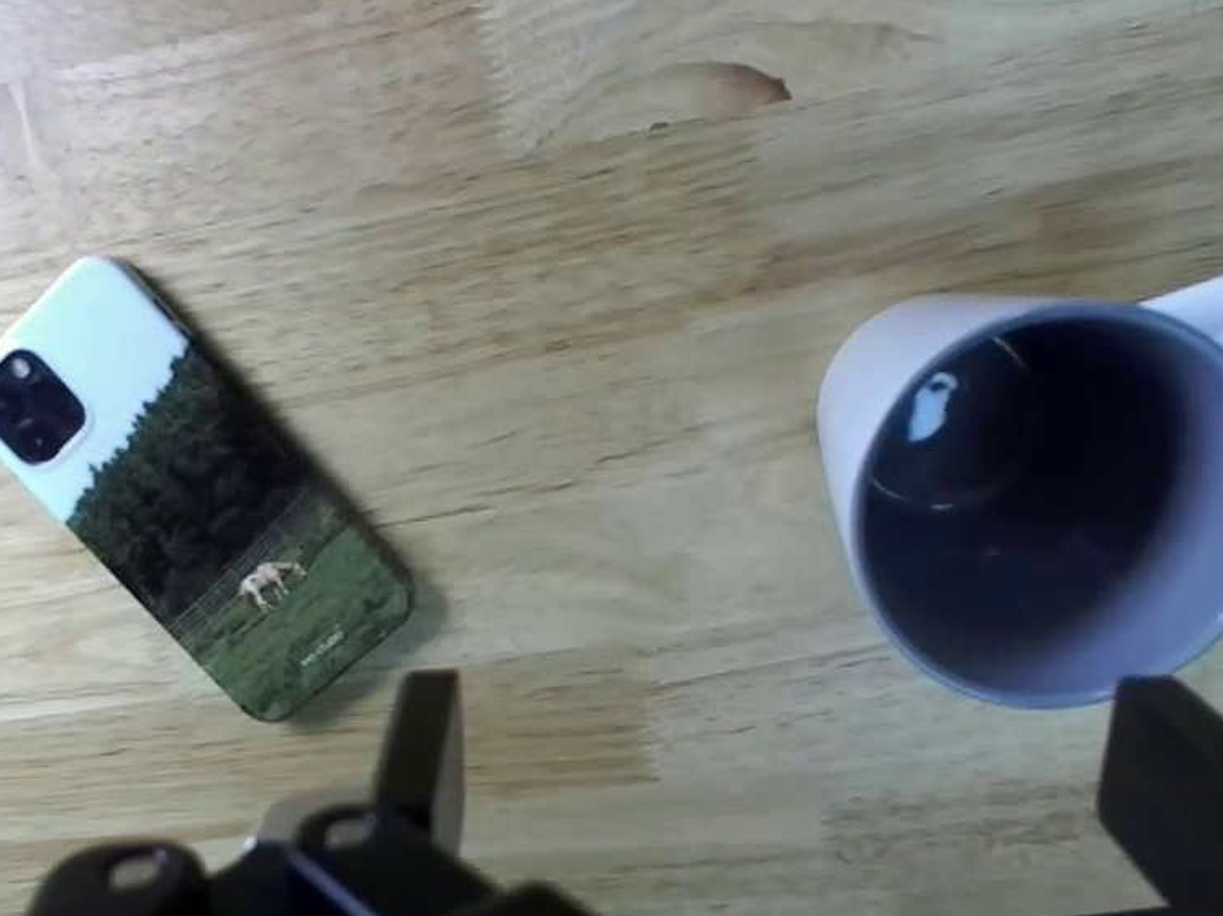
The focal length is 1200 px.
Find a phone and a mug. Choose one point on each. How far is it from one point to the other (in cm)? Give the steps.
Phone: at (110, 410), depth ≈ 37.6 cm
Mug: at (1051, 439), depth ≈ 34.7 cm
Offset across the image ≈ 28.2 cm
Depth offset = 37.6 − 34.7 = 2.9 cm
Total distance = √(offset across the image² + depth offset²) = √(28.2² + 2.9²) = 28.3 cm
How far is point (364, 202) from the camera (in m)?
0.359
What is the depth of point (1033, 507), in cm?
34.2
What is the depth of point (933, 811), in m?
0.399
